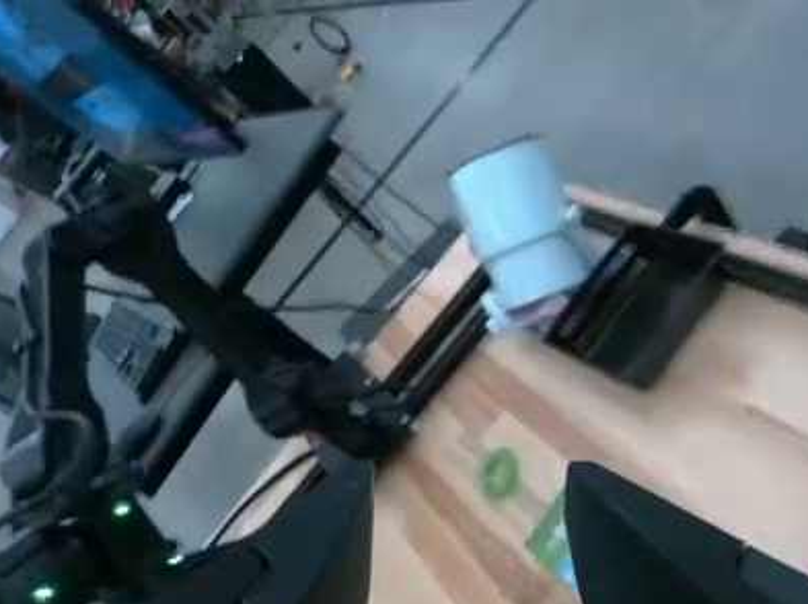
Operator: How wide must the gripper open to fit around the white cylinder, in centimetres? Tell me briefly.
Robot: About 10 cm across.
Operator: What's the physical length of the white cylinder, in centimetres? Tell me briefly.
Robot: Roughly 15 cm.
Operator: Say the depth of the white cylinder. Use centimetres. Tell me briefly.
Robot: 64 cm from the camera.
